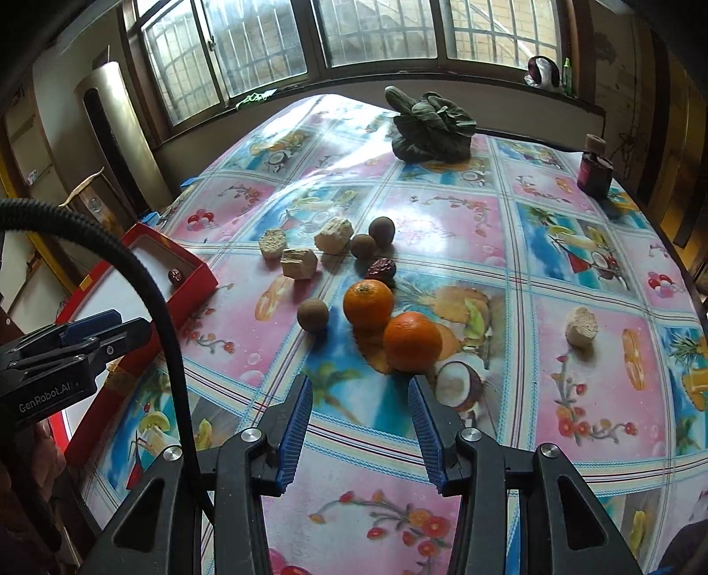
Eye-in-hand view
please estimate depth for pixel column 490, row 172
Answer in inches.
12.3in

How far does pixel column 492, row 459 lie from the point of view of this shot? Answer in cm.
6.3cm

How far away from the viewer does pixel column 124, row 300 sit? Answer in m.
0.249m

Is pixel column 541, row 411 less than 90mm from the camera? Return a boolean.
false

